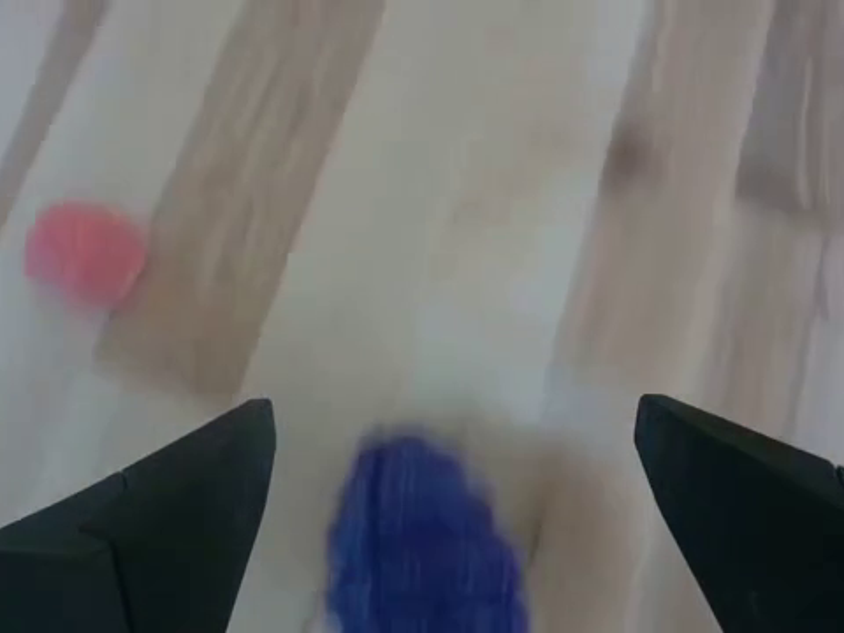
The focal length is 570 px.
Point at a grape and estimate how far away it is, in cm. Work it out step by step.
Location: (421, 526)
Edges: (329, 531), (500, 531)
Size in the image = 500 - 329 = 171 px
Physical size ~ 4.9 cm
Depth = focal length * physical size / size in the image = 570 * 4.9 / 171 = 16.3 cm
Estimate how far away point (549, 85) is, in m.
0.192
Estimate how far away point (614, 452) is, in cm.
17.1
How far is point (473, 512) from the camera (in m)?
0.162
